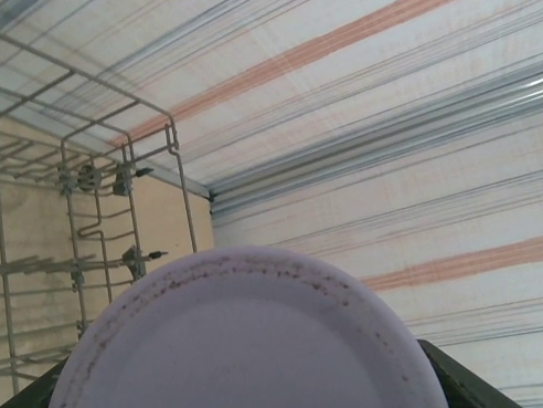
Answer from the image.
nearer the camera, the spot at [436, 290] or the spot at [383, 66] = the spot at [383, 66]
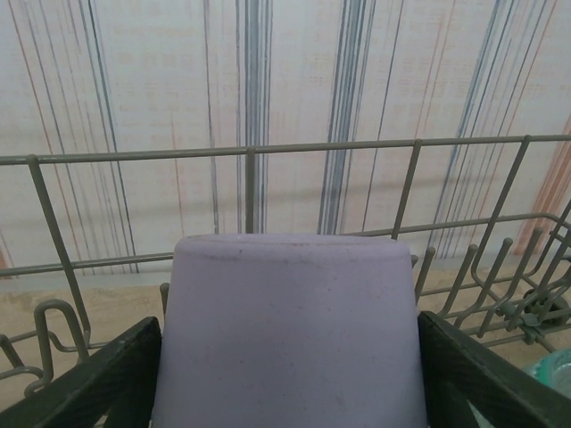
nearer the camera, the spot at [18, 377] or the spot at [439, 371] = the spot at [439, 371]
